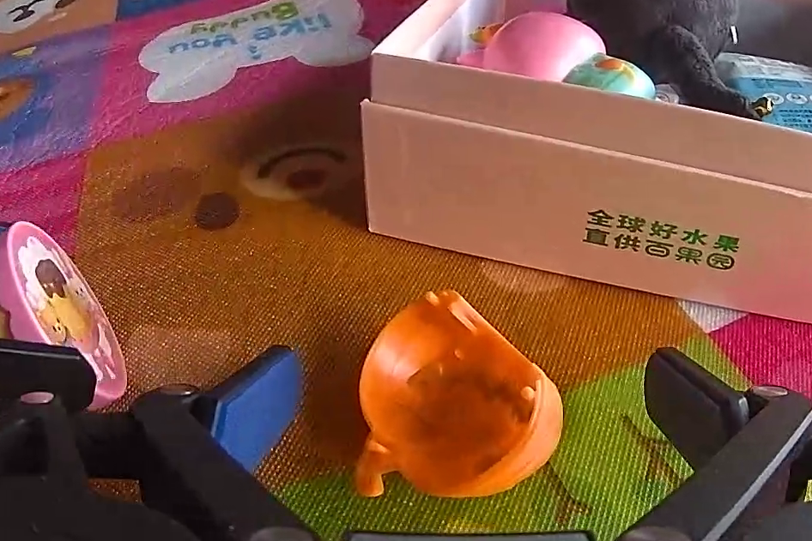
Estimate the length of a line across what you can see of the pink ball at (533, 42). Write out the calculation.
Real size ≈ 3.8 cm
Edge pixels: (492, 35), (594, 54)
Size in pixels = sqrt((594 - 492)^2 + (54 - 35)^2) = 104 px
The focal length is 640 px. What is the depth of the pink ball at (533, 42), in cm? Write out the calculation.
Depth = focal length * real size / size in pixels = 640 * 3.8 / 104 = 23.4 cm
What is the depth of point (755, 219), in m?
0.179
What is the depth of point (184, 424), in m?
0.086
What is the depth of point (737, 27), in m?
0.327
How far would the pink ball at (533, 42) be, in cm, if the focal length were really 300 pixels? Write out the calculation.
Depth = focal length * real size / size in pixels = 300 * 3.8 / 104 = 11.0 cm
